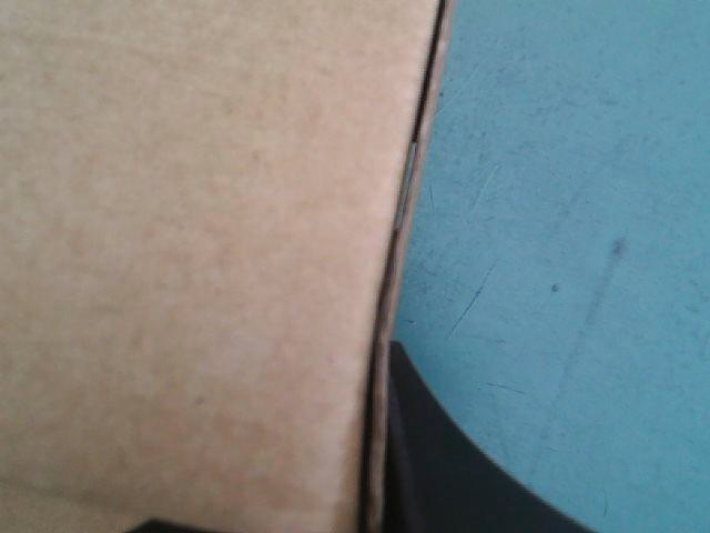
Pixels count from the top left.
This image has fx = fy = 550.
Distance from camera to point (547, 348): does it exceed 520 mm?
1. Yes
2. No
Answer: 2
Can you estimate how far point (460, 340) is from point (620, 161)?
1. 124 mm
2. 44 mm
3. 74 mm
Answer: 1
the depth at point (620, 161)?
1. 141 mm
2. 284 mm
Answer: 2
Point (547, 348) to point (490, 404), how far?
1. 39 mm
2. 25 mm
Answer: 1
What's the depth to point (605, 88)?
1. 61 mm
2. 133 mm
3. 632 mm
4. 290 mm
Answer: 4
